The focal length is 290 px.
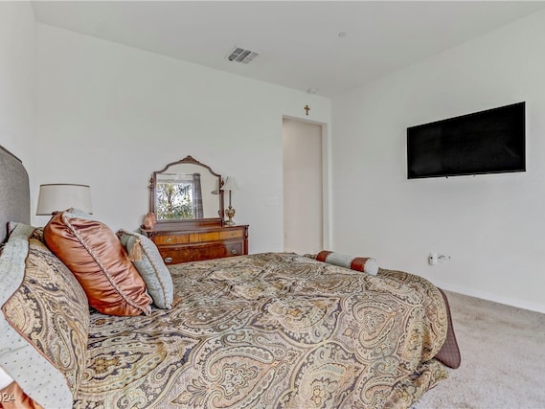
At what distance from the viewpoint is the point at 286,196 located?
19.8 ft

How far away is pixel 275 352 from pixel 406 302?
0.75 m

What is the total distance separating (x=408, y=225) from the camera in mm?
3970

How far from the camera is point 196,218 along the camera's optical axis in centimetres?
372

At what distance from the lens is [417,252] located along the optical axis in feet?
12.7

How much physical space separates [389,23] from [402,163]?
5.77 feet

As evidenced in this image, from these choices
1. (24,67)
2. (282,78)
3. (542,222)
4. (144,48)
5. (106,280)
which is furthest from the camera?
(282,78)

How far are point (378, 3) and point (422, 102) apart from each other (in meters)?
1.60

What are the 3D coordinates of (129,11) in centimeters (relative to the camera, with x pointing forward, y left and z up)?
(272, 134, 181)

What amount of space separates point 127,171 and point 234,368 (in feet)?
9.81

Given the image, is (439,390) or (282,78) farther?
(282,78)

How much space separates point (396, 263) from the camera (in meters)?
4.13

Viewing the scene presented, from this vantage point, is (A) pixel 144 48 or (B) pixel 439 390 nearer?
(B) pixel 439 390

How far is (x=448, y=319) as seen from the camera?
5.41ft

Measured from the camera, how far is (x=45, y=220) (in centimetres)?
287

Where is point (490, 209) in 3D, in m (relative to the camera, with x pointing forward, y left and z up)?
(3.19, -2.35, -0.05)

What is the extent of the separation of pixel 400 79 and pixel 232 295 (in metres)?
3.92

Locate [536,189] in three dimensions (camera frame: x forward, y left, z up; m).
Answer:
(2.88, -2.56, 0.15)

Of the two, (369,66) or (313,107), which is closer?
(369,66)

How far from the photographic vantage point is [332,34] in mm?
3122

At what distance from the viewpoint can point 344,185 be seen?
485cm

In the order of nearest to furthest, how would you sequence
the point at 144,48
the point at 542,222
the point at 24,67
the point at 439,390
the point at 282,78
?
1. the point at 439,390
2. the point at 24,67
3. the point at 542,222
4. the point at 144,48
5. the point at 282,78

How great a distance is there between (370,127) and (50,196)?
4.05 meters
